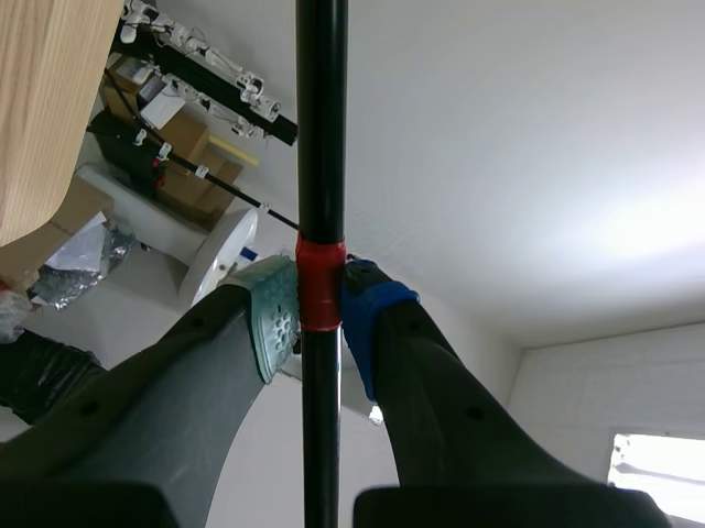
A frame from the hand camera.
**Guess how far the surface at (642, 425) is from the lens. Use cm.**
approx. 171.3 cm

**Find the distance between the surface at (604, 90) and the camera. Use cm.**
approx. 112.7 cm

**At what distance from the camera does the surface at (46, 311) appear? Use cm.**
approx. 202.9 cm

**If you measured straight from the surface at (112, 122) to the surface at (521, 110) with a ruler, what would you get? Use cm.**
approx. 149.4 cm

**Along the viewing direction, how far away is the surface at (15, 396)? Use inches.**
approx. 65.4 in

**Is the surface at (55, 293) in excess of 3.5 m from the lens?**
nope

